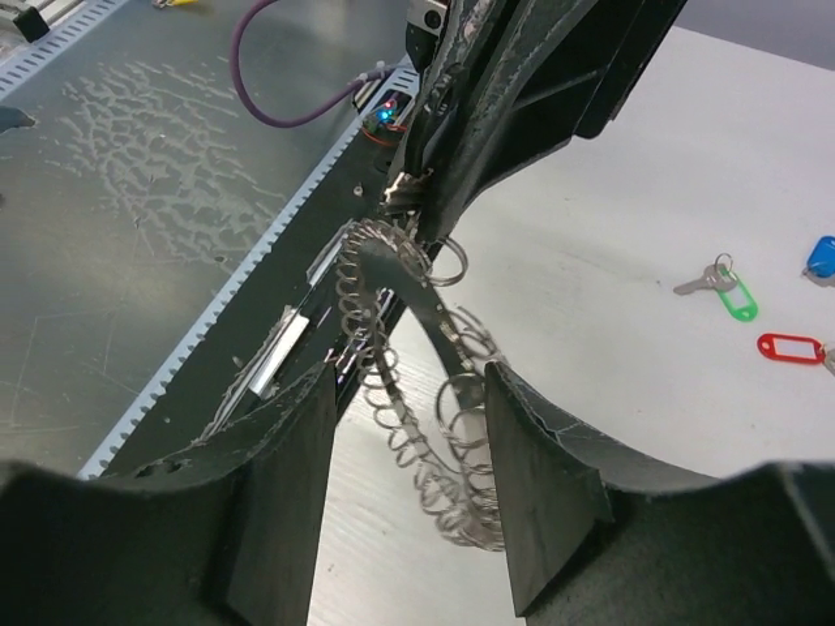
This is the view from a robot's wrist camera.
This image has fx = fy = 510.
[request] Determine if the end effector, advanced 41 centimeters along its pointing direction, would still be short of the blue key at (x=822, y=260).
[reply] No.
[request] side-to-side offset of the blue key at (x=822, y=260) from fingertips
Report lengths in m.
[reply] Roughly 0.342 meters to the right for the blue key at (x=822, y=260).
